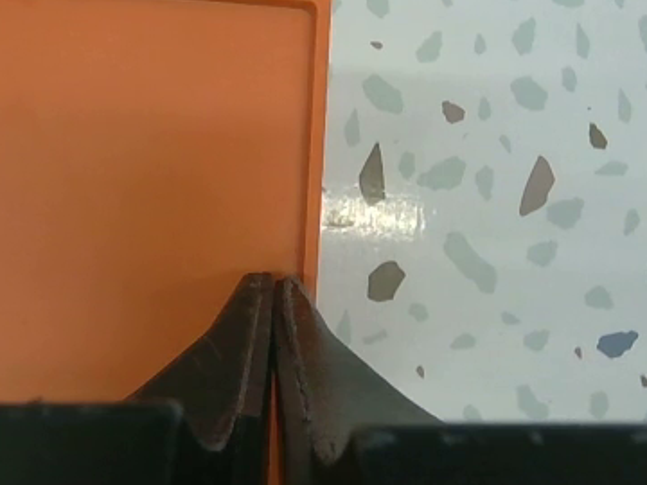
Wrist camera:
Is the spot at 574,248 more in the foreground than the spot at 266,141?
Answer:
No
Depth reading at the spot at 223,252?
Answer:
Roughly 149 millimetres from the viewpoint.
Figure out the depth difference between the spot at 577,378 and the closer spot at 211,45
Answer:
Something like 178 millimetres.
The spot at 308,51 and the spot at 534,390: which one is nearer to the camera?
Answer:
It's the spot at 308,51.
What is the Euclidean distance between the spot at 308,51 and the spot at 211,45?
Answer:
It's about 21 millimetres.
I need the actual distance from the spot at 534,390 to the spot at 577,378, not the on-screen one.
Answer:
~21 millimetres
